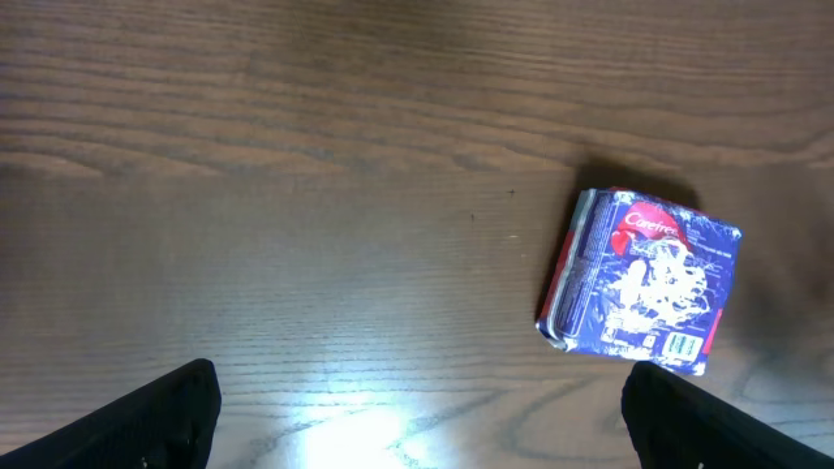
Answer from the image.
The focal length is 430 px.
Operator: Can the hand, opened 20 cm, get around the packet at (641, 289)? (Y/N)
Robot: Y
